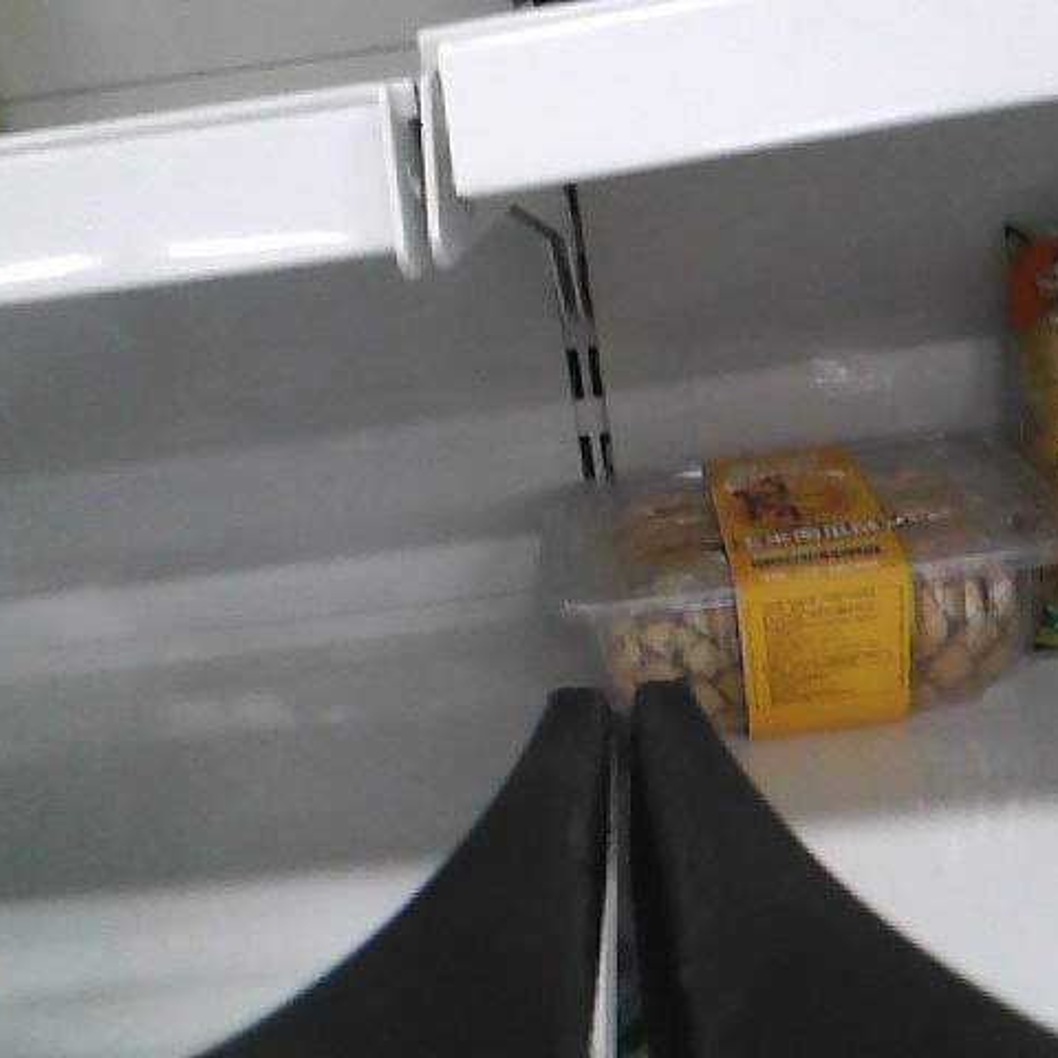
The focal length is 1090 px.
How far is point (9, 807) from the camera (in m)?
0.544
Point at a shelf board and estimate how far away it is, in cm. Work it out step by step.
Location: (179, 197)
Opposite edges: (154, 115), (167, 282)
Size in pixels = sqrt((167 - 154)^2 + (282 - 115)^2) = 168 px
Physical size ≈ 3.3 cm
Depth = focal length * physical size / size in pixels = 1090 * 3.3 / 168 = 21.4 cm
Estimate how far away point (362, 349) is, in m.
0.589
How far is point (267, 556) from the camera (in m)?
0.634
